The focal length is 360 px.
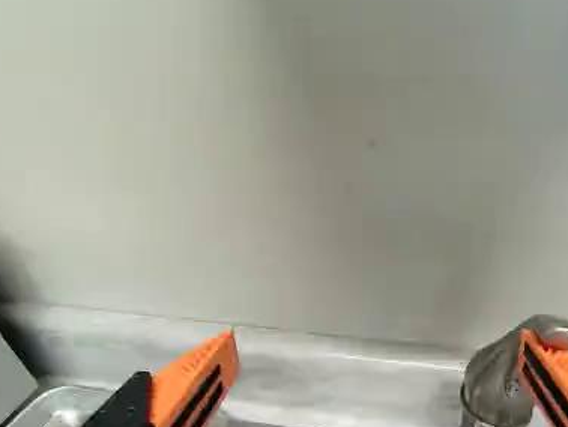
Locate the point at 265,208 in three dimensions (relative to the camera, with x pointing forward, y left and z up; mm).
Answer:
(327, 14, 3)

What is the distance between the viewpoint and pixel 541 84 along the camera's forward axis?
0.682 feet

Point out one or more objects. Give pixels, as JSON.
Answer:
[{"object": "faucet lever", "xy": [567, 331]}]

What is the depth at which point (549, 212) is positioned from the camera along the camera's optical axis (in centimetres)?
23.5

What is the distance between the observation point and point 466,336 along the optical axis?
1.014ft

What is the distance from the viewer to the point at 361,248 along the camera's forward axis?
310 mm

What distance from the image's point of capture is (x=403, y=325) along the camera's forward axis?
330mm

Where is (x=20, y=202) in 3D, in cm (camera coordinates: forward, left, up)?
(42.7, 25.1, 0.7)

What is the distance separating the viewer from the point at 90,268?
44.0 cm

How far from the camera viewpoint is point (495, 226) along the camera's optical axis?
0.256 meters

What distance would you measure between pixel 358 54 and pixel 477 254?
0.179m

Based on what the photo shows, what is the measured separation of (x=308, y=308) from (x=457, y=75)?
0.819 ft

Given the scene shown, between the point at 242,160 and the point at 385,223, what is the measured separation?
0.127 m

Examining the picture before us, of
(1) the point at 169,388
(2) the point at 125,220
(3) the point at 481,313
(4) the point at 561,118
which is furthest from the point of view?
(2) the point at 125,220

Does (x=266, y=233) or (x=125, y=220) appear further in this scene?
(x=125, y=220)

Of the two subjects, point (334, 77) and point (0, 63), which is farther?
point (0, 63)

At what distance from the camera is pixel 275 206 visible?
0.323m

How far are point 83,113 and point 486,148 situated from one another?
1.053 feet
